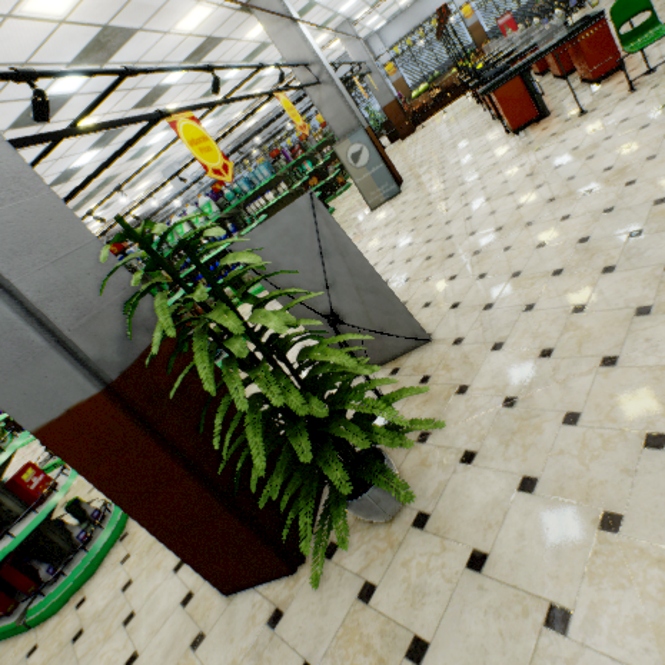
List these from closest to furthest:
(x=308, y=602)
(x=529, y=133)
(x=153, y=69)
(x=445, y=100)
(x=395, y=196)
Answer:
(x=308, y=602), (x=153, y=69), (x=529, y=133), (x=395, y=196), (x=445, y=100)

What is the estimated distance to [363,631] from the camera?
7.55 feet

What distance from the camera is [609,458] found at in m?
2.09

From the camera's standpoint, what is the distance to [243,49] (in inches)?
478

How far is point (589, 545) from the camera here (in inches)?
74.0

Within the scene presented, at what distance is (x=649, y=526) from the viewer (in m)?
1.77

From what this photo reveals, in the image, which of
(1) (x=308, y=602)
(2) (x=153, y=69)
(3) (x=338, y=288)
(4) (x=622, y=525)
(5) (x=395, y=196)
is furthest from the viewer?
(5) (x=395, y=196)

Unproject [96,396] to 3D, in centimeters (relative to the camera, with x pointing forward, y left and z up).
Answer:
(242, 115, -30)

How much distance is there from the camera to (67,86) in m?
7.88

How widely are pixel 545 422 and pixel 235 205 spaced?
878cm

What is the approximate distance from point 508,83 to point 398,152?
30.9ft

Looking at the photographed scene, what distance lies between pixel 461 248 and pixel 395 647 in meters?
4.12

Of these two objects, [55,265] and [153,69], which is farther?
[153,69]

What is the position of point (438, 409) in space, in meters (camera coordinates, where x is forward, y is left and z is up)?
(3.21, -0.76, -0.53)

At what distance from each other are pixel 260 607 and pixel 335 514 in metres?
1.01

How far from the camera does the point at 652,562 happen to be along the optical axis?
1683 millimetres

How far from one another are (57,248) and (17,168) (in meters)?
0.47

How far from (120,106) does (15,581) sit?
30.9ft

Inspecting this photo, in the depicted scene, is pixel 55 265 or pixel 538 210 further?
pixel 538 210

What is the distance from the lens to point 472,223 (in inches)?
222

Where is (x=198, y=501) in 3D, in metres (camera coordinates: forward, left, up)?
(2.71, 0.73, -0.92)

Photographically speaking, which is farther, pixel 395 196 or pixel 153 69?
pixel 395 196

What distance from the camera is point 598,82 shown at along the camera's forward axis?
22.9ft
